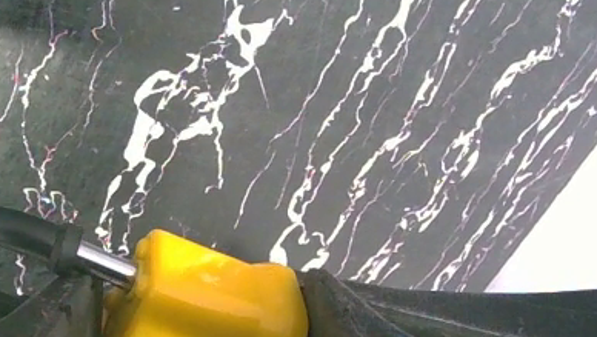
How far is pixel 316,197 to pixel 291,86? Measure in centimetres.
9.9 centimetres
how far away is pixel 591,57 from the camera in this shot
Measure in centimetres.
55.8 centimetres
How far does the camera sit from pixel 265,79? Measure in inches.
13.1 inches
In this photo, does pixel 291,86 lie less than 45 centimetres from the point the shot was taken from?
yep
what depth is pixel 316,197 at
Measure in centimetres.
42.4 centimetres
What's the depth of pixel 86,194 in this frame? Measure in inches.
11.8 inches
